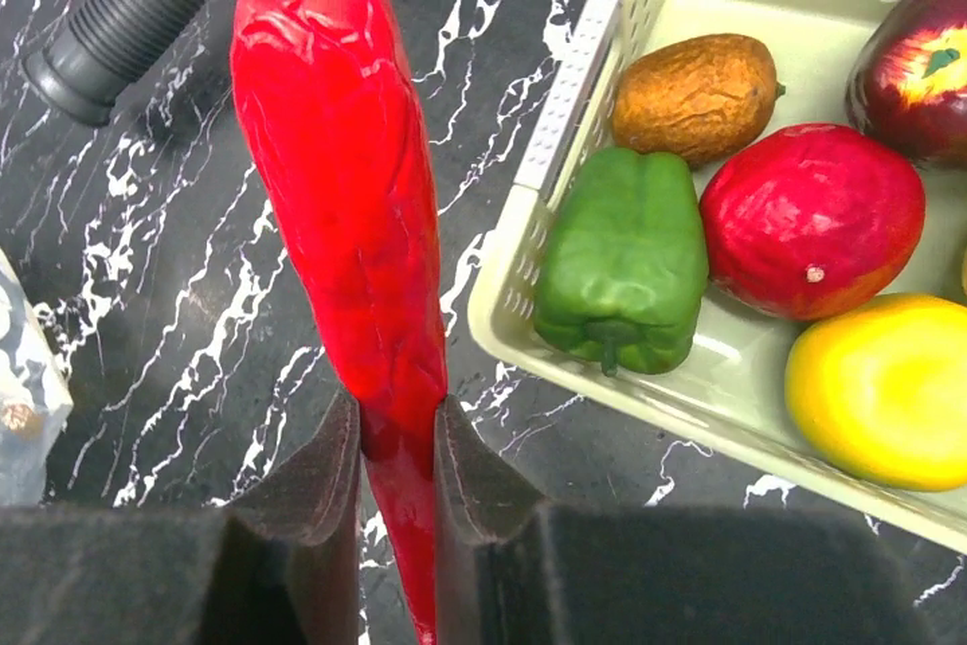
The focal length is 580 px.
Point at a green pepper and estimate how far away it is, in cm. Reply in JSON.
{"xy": [623, 274], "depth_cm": 22.1}
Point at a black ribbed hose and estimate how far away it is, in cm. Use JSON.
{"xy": [117, 34], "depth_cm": 32.5}
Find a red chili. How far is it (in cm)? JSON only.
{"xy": [327, 101], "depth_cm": 8.6}
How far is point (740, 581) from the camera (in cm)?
3.1
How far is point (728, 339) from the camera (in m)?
0.27
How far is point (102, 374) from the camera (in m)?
0.39
